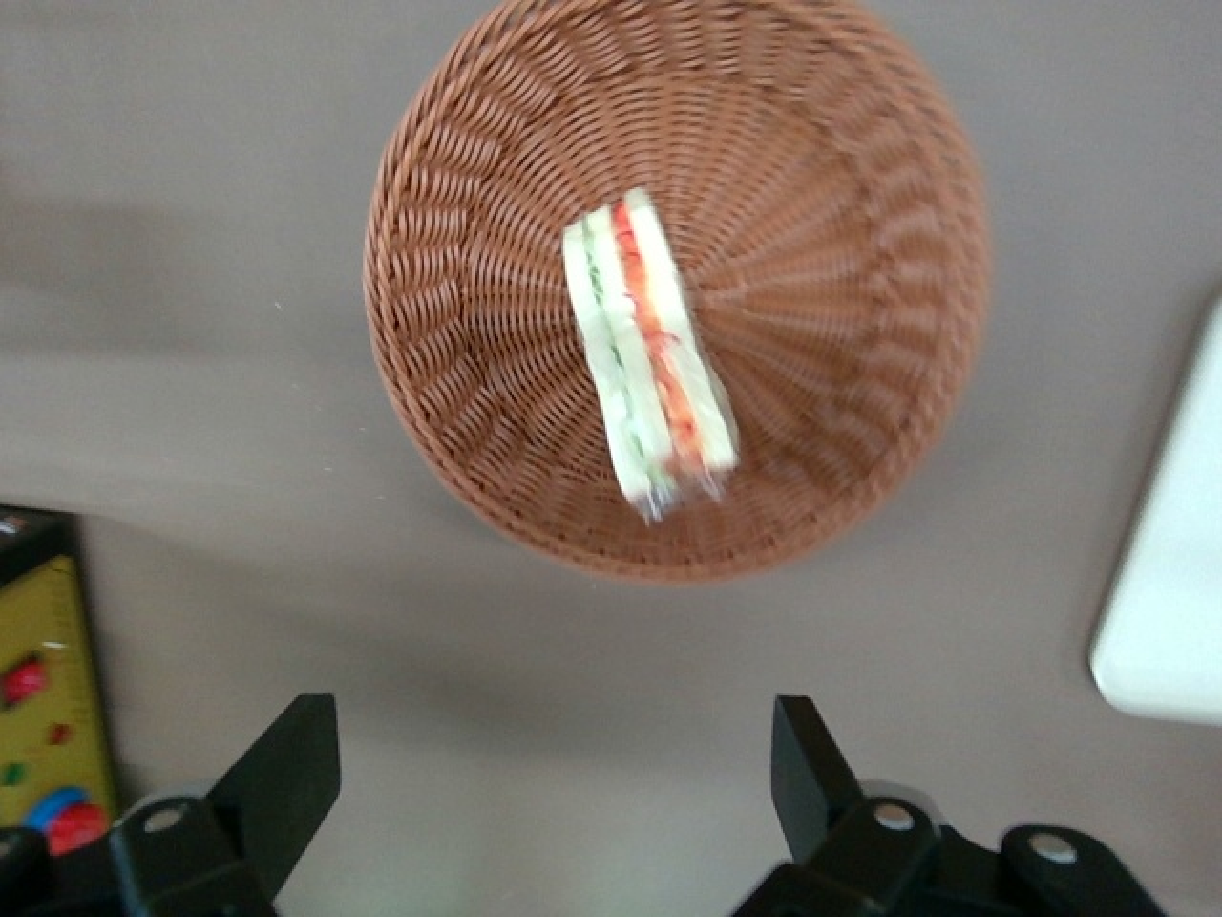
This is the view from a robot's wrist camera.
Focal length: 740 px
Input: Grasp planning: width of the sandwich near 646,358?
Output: ~4.9 cm
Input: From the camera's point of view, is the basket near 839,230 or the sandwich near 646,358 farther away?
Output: The basket
